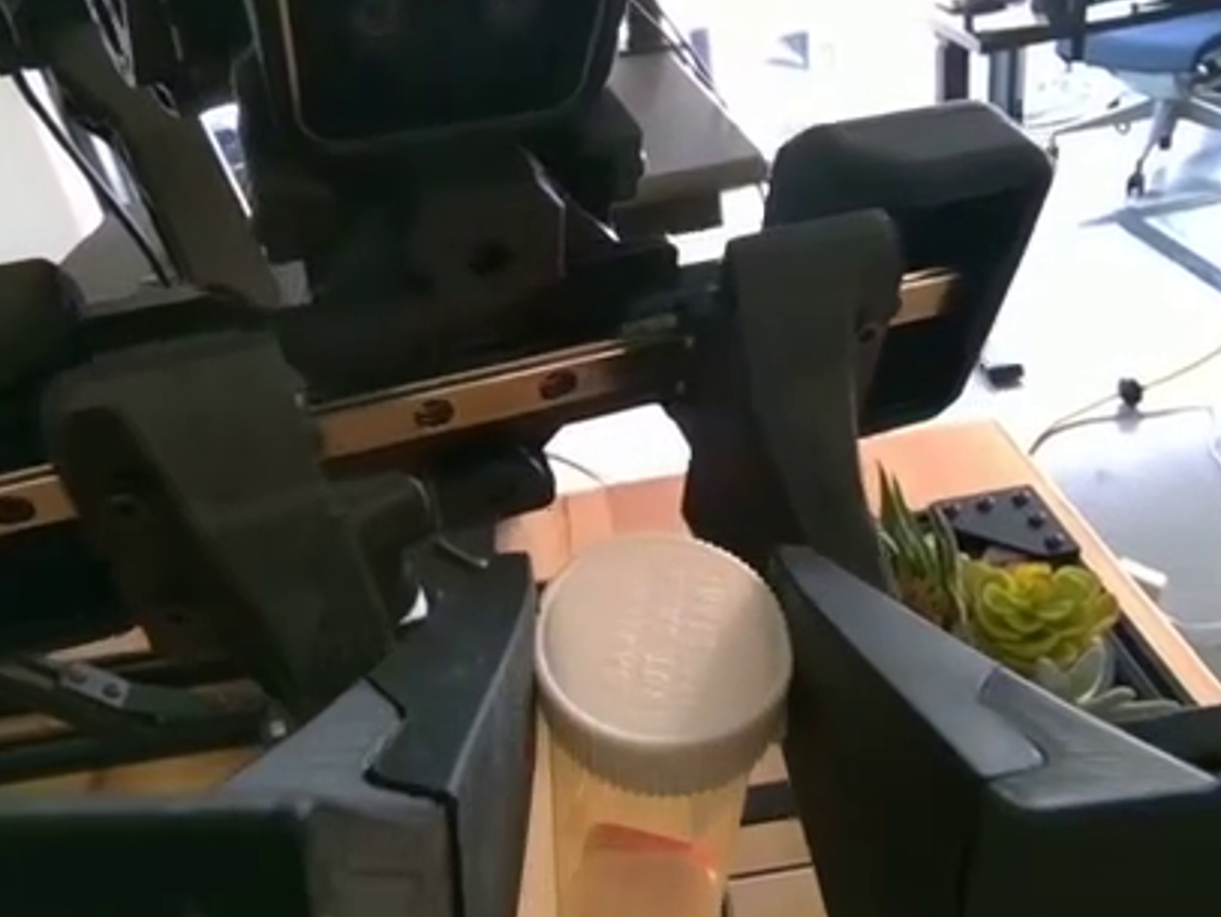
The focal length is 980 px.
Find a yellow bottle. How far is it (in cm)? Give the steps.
Location: (660, 741)
Endpoints: (548, 748), (765, 748)
Size in the image = 765 - 548 = 217 px
Actual size: about 2.1 cm
Depth = focal length * actual size / size in the image = 980 * 2.1 / 217 = 9.5 cm
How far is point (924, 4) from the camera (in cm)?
210.3
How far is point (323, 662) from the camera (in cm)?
13.1
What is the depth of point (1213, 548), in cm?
168.7
